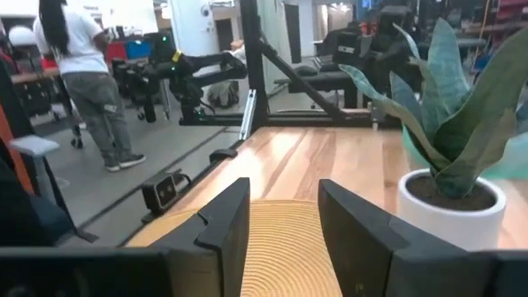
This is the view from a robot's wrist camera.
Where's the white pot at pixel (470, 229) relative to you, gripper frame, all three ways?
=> 18.3 cm to the right, then 11.1 cm down, then 11.9 cm forward
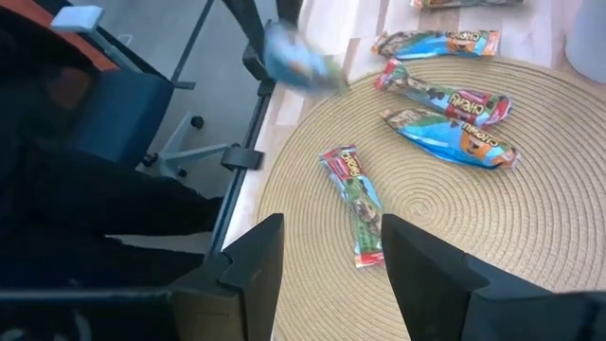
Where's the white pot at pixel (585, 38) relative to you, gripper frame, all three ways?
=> 23.1 cm to the right, then 7.2 cm up, then 19.1 cm forward
